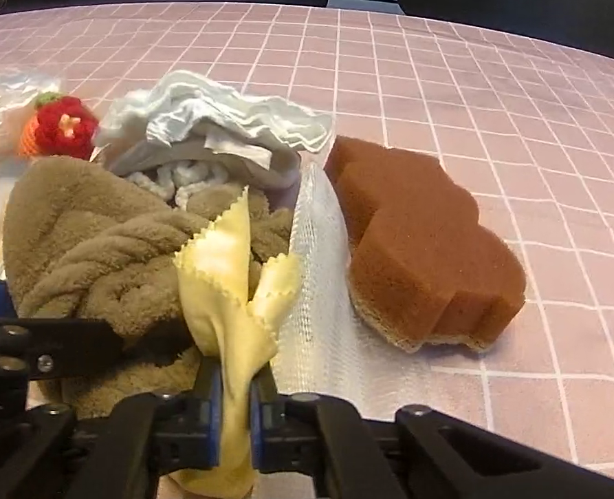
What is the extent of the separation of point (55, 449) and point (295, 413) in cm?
4.7

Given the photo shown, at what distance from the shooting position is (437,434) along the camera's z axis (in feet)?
0.274

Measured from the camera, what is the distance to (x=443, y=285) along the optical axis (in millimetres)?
189

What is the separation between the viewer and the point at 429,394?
210 millimetres

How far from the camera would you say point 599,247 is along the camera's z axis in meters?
0.295

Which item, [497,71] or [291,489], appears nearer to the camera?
[291,489]

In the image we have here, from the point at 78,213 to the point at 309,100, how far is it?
272 mm

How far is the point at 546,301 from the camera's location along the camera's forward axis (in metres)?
0.255

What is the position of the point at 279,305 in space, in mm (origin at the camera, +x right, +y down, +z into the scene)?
(-7, 15, 137)

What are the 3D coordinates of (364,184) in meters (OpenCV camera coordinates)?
(0.025, -0.028, 0.223)

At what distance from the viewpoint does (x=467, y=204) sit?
0.251 m

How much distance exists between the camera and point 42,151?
23.6 centimetres

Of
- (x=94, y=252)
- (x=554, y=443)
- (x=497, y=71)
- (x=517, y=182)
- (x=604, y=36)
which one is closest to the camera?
(x=94, y=252)

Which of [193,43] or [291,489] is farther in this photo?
[193,43]

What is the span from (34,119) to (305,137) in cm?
14.4

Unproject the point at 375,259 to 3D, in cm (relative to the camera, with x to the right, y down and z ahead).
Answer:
(2.6, 0.4, 19.7)

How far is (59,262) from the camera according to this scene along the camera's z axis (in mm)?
168

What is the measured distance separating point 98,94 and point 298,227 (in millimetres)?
314

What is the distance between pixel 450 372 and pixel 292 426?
0.141 metres

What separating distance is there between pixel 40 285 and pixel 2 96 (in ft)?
0.492

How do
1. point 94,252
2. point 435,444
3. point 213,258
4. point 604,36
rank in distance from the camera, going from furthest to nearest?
point 604,36 → point 94,252 → point 213,258 → point 435,444

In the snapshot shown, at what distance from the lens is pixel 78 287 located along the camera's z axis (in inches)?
6.43
